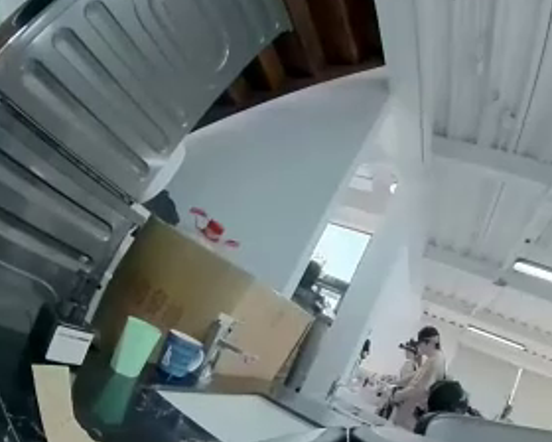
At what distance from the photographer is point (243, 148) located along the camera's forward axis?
78.66 inches

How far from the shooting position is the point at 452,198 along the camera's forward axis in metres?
2.623

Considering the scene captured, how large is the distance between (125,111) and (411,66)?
5.073ft

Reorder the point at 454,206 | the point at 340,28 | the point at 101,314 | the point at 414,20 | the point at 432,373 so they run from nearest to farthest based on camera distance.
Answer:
the point at 101,314
the point at 414,20
the point at 340,28
the point at 432,373
the point at 454,206

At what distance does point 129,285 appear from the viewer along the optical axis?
0.983m

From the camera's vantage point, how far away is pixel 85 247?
697 mm

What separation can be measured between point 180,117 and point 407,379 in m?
2.372

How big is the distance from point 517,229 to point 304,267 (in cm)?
241.7

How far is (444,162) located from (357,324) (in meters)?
1.457

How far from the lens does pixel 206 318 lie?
80.1 cm

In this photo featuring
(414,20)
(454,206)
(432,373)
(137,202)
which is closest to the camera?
(137,202)

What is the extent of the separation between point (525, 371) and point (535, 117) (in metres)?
3.997

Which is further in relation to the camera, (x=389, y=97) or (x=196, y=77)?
(x=389, y=97)

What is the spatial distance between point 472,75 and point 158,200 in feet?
6.421

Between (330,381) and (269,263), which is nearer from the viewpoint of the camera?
(269,263)

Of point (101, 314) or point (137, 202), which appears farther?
point (101, 314)

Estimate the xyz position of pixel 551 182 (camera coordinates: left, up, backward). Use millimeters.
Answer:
(-1885, 375, -1571)

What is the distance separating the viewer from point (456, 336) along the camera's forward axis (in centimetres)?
375.3

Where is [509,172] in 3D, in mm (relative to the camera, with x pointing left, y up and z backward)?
(-1635, 427, -1752)

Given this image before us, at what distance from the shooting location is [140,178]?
782 mm

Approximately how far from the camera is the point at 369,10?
5.357ft

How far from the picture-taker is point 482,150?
6.288ft

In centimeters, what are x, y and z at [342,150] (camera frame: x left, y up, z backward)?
(-36.3, 40.6, -168.2)
